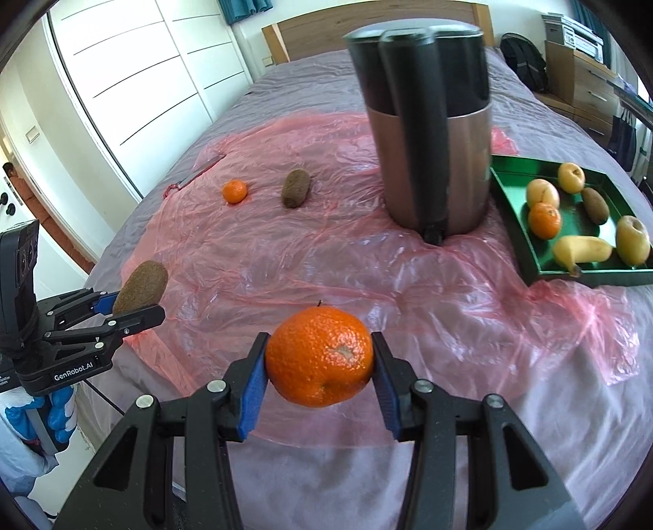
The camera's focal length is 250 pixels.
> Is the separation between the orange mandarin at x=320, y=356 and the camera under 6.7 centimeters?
no
